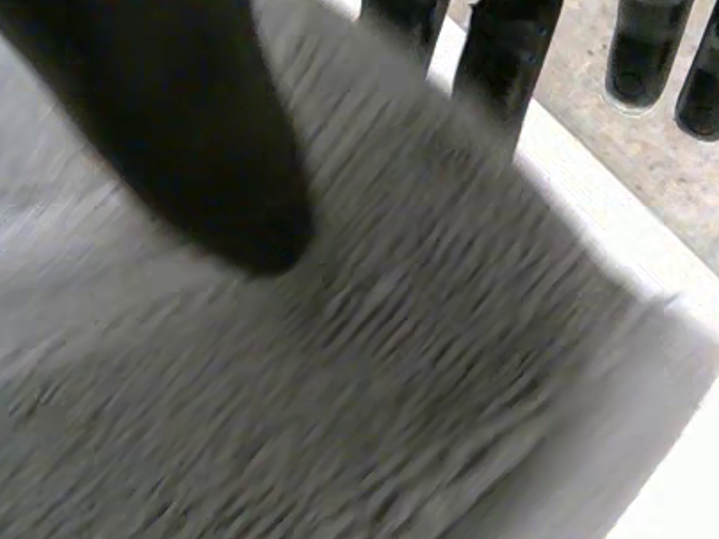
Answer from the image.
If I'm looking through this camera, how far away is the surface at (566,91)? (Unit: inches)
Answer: Approx. 21.8 inches.
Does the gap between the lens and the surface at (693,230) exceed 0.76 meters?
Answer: No.
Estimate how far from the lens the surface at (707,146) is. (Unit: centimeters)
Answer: Approx. 49.0 centimeters.
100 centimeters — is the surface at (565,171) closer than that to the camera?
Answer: Yes.
